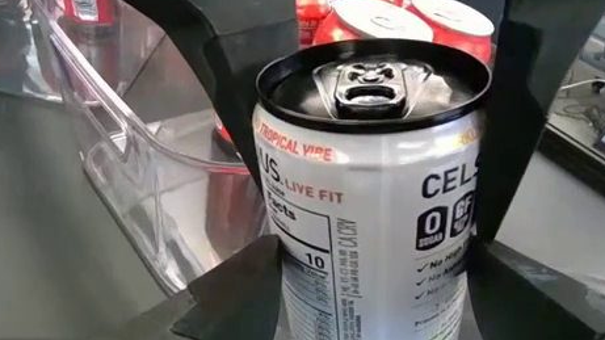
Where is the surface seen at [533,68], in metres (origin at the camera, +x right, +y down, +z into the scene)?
(0.039, -0.017, 0.068)

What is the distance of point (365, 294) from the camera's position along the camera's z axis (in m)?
0.085

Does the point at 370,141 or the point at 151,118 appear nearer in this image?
the point at 370,141

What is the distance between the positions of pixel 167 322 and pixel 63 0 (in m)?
0.261

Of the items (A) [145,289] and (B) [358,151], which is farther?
(A) [145,289]

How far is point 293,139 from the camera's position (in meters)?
0.077

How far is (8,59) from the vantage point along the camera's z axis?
0.279 m

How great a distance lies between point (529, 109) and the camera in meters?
0.072

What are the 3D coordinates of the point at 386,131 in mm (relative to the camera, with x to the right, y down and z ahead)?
(14, -6, 70)

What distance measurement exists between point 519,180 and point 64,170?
25.6cm

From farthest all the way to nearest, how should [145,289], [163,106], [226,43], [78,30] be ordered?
[163,106]
[78,30]
[145,289]
[226,43]

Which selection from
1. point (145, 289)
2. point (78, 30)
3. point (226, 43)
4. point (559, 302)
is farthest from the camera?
point (78, 30)

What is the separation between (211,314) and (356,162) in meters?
0.033

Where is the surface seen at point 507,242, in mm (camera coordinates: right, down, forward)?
(148, 52, 296)

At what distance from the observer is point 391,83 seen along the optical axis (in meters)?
0.082

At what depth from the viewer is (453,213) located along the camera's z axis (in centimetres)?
8.0

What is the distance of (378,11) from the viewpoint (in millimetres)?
206

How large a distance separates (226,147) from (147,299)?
12.4 cm

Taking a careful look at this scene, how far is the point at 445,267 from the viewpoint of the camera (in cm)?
8.7

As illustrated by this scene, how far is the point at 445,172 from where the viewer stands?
0.242 ft

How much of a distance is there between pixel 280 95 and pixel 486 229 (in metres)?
0.053

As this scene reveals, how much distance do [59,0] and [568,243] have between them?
38.1cm

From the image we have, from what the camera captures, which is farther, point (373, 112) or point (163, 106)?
point (163, 106)
